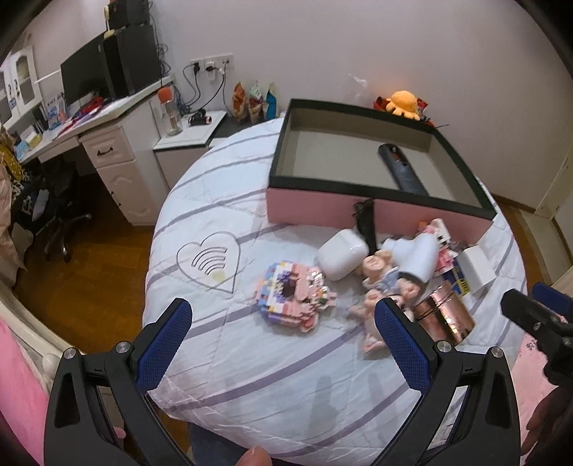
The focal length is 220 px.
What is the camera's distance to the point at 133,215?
1.08m

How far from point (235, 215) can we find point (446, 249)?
0.23 meters

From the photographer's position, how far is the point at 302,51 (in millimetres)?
821

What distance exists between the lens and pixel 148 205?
102.6 cm

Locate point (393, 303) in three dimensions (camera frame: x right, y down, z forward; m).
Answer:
(0.056, 0.034, 0.097)

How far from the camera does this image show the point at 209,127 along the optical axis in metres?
0.97

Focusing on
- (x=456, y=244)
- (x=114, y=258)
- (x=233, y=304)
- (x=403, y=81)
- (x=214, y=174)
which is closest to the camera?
(x=233, y=304)

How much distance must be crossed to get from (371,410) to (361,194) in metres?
0.18

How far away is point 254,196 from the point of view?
0.840 ft

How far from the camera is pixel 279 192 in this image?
20.1 centimetres

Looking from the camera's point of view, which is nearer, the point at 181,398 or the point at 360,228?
the point at 181,398

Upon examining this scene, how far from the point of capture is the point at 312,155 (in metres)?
0.31

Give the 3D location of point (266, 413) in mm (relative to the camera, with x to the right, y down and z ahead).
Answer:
(-11, 130, 122)

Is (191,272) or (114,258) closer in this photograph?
(191,272)

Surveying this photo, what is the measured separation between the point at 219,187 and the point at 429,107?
137.3 cm

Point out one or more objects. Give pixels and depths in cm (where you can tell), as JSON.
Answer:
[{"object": "dark monitor", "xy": [76, 80]}, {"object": "white desk", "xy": [107, 143], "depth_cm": 68.3}]

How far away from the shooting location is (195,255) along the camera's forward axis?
20.4 centimetres

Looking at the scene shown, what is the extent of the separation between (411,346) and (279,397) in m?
0.11
